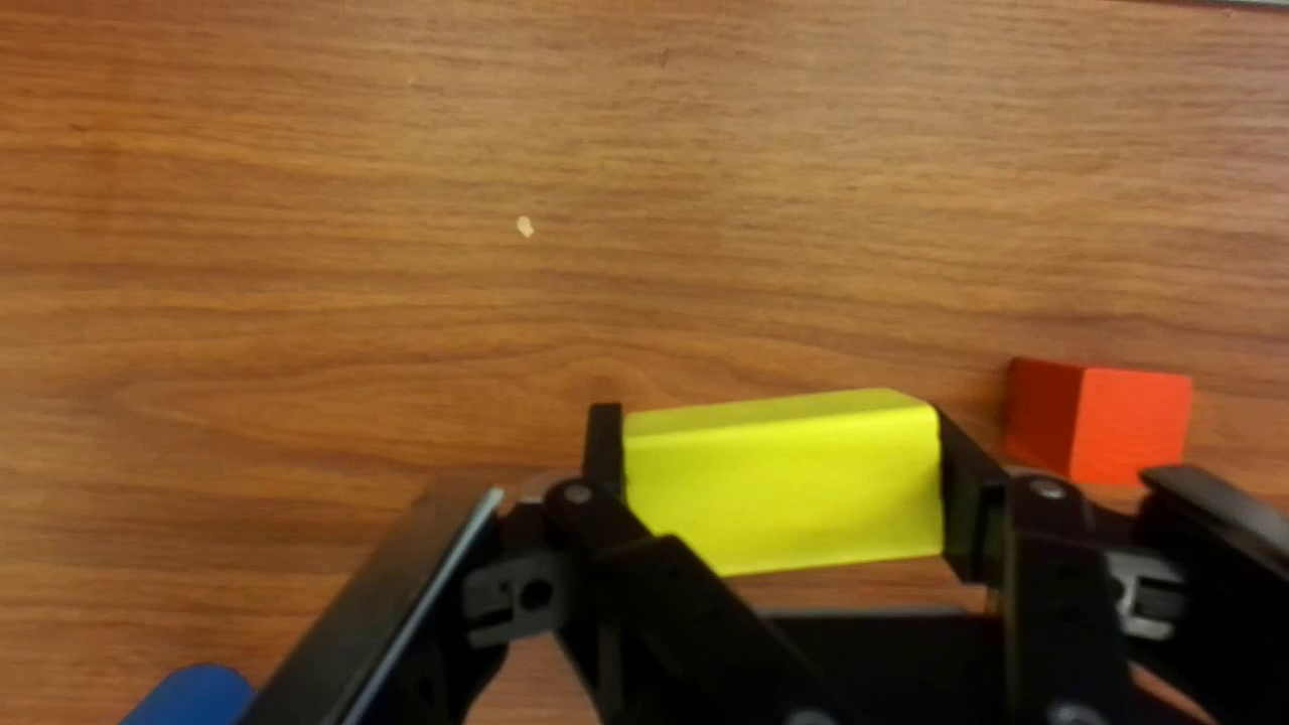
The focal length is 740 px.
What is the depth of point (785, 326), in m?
0.220
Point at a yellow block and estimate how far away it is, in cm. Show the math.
Location: (786, 488)
Edge pixels: (776, 398), (794, 569)
Apparent size = sqrt((794 - 776)**2 + (569 - 398)**2) = 172 px
Real size ~ 3.5 cm
Depth = focal length * real size / apparent size = 740 * 3.5 / 172 = 15.1 cm
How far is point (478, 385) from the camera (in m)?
0.217
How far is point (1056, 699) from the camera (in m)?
0.071
